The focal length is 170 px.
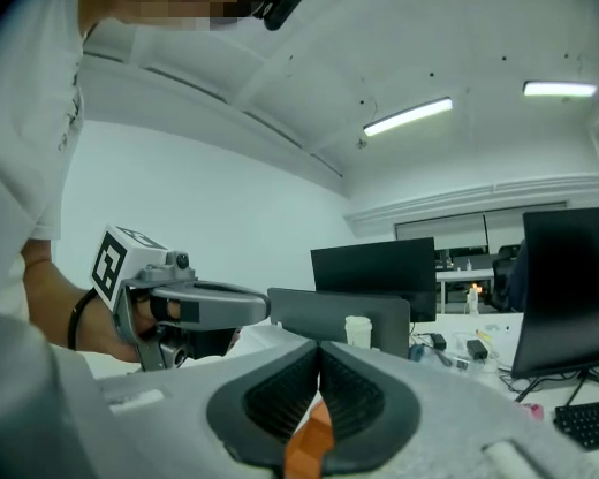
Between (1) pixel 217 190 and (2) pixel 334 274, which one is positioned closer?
(2) pixel 334 274

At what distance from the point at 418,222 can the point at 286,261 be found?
9.259 ft

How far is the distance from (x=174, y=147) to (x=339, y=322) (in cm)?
211.3

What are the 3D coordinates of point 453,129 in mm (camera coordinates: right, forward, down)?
(2657, 2150, -2066)

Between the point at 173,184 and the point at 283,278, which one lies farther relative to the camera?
the point at 283,278

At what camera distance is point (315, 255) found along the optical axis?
3.110 feet

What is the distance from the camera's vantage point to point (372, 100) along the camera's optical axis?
212.1cm

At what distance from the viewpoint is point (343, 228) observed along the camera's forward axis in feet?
11.435

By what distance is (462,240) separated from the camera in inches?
96.97

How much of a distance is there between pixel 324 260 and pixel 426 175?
3.085 m

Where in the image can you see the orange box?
[309,448]

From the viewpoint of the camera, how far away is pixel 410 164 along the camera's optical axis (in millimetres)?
2864

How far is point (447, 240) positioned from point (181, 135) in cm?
441.8

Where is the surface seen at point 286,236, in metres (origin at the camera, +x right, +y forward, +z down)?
(-0.181, 2.364, -0.040)

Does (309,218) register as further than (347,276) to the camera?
Yes

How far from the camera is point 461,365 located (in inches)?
12.57

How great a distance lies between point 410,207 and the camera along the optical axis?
2.794 m

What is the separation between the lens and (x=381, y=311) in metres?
0.544
